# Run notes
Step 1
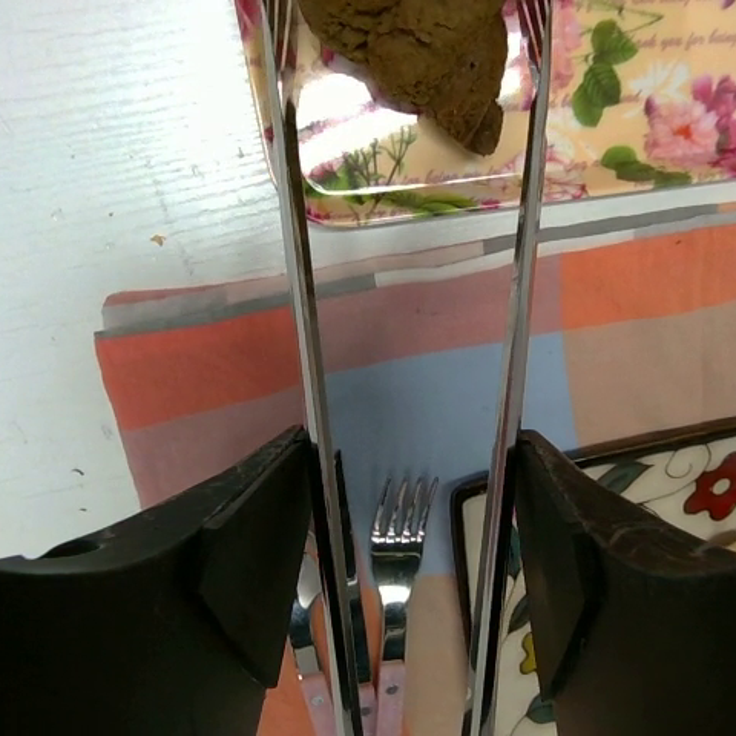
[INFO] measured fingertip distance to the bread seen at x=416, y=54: 12.0 cm
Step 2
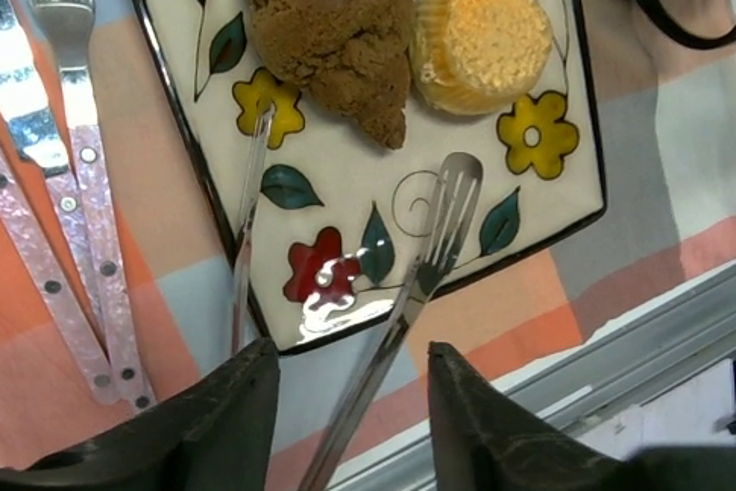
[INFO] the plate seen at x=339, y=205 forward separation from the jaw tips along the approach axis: 12.9 cm
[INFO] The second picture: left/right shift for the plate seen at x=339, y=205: 1.2 cm to the left
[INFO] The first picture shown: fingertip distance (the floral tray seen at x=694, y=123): 18.4 cm
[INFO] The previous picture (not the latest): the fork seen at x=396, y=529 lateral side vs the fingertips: left
